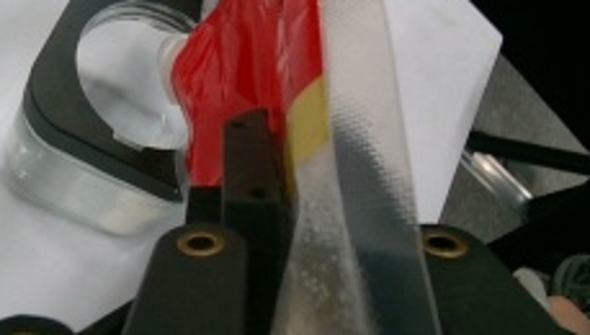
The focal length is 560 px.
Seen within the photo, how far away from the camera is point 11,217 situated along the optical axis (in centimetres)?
22.2

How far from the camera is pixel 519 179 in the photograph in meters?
1.582

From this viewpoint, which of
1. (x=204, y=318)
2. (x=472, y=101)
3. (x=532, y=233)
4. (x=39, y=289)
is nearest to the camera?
(x=204, y=318)

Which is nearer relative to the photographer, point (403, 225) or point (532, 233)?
point (403, 225)

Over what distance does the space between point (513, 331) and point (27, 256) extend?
0.681 feet

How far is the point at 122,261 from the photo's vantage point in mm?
245

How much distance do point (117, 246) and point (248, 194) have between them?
0.177 m

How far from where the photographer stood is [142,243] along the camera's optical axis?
0.829 feet

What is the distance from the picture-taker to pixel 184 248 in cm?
7.6

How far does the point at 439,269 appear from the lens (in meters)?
0.076

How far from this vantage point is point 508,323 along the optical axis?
6.6 centimetres

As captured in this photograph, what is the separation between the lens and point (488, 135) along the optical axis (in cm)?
144.3

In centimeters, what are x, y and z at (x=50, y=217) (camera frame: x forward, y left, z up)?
(23.2, 10.6, -2.2)

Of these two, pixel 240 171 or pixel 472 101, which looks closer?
pixel 240 171

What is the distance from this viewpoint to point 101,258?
0.239 m

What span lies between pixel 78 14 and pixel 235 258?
13.7 centimetres

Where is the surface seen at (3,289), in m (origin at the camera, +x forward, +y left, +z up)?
(0.213, 0.117, -0.049)

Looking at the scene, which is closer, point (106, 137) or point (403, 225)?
point (403, 225)

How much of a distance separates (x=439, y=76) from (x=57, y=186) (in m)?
0.278

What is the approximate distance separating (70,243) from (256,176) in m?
0.172

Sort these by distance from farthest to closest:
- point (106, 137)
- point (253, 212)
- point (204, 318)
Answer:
1. point (106, 137)
2. point (253, 212)
3. point (204, 318)

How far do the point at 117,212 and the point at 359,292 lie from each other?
175 mm

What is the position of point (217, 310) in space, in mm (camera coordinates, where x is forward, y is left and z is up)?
(64, 9, -16)
